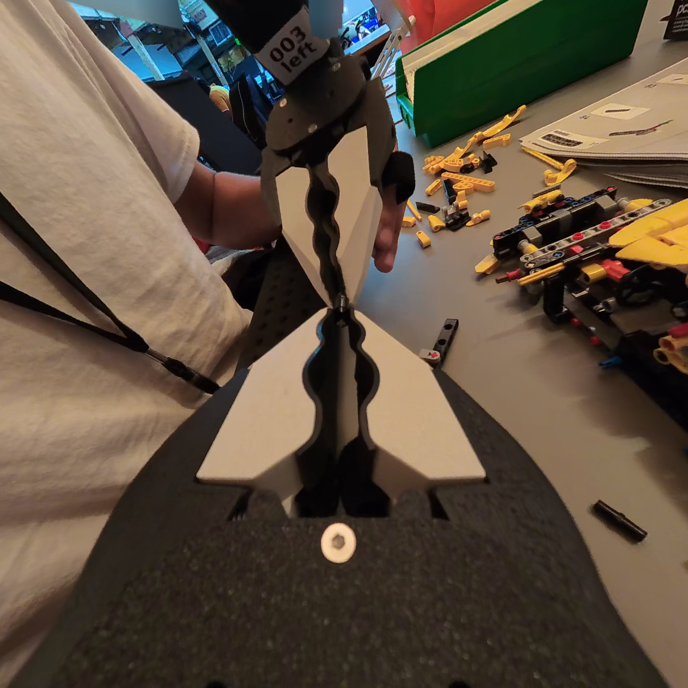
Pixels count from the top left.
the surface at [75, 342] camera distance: 180 mm.
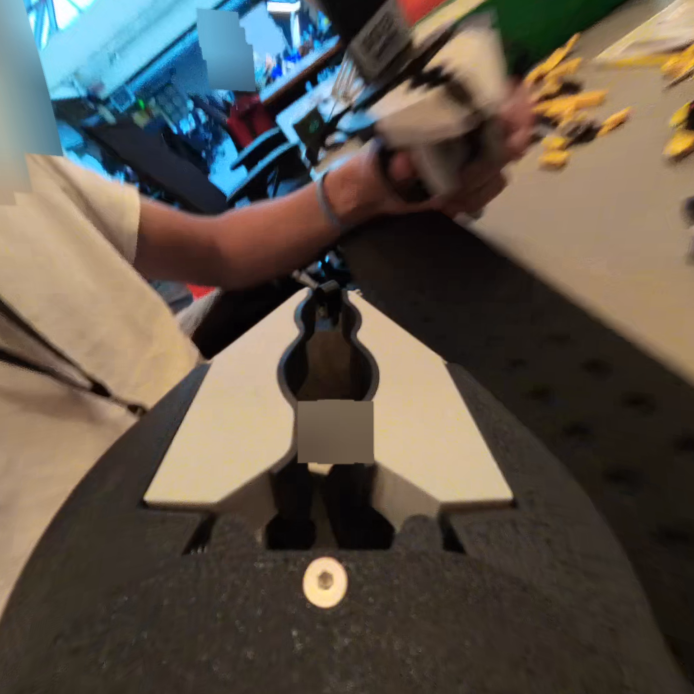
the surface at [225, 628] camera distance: 46 mm.
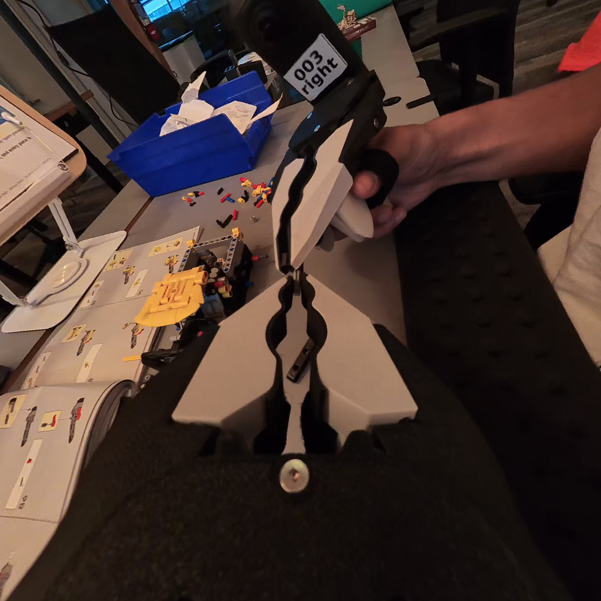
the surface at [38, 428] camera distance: 257 mm.
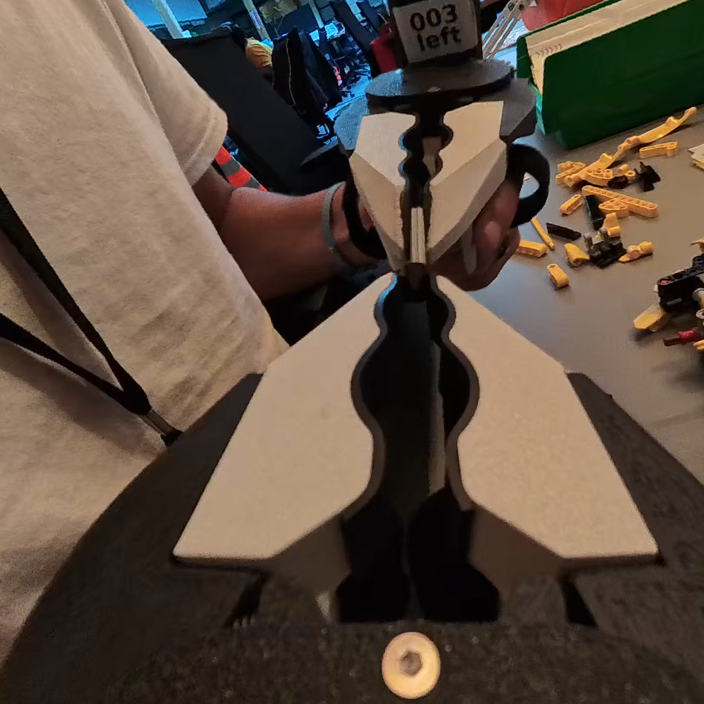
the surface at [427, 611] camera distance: 198 mm.
